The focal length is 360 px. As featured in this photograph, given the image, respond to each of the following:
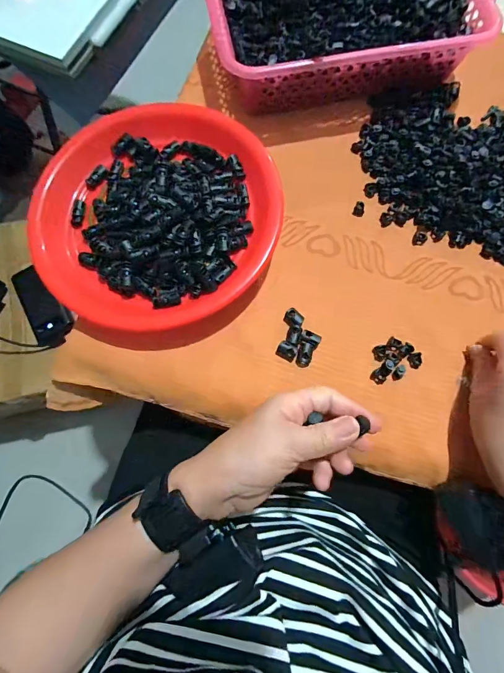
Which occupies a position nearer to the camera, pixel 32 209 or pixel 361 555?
pixel 361 555

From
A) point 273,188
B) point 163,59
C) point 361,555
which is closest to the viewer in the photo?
point 361,555

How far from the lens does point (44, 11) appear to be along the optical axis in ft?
1.569

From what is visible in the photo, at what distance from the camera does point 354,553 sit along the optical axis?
0.328 meters

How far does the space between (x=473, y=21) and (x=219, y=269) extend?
40.5 cm

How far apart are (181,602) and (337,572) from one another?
0.126 meters

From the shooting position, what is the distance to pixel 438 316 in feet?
1.219

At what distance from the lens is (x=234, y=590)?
270 millimetres

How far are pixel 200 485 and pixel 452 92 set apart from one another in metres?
0.533

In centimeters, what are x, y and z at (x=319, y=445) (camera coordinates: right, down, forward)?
(5.1, 8.2, 26.7)

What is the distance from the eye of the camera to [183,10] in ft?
2.065

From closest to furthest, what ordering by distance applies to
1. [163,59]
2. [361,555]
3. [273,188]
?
[361,555], [273,188], [163,59]

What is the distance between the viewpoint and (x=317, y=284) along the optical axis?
1.260 feet

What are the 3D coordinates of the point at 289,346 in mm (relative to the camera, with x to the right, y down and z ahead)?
(38, 10, 358)

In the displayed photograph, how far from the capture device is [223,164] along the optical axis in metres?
0.390

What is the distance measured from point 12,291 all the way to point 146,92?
462mm

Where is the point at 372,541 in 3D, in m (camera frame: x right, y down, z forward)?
(0.115, 0.196, 0.340)

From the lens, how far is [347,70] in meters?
0.394

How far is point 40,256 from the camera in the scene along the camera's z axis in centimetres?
36.3

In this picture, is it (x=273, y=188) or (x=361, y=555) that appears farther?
(x=273, y=188)

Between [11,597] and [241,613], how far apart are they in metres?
0.170

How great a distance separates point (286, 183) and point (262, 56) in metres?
0.142
